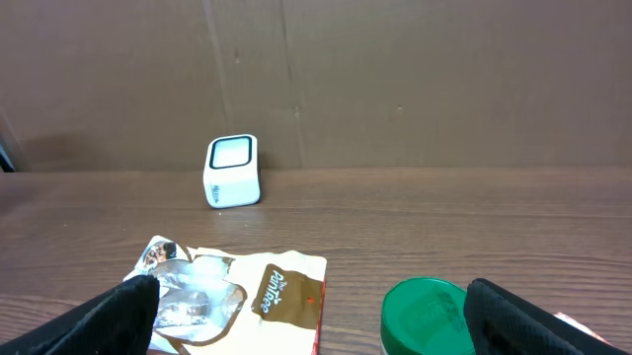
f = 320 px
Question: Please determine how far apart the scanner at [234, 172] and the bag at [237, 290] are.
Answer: Around 233 millimetres

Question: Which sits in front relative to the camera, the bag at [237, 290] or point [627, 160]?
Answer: The bag at [237, 290]

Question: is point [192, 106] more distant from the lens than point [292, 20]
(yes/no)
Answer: Yes

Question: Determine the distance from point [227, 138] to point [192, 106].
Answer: Around 138 millimetres

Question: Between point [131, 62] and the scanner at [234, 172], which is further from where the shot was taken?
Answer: Point [131, 62]

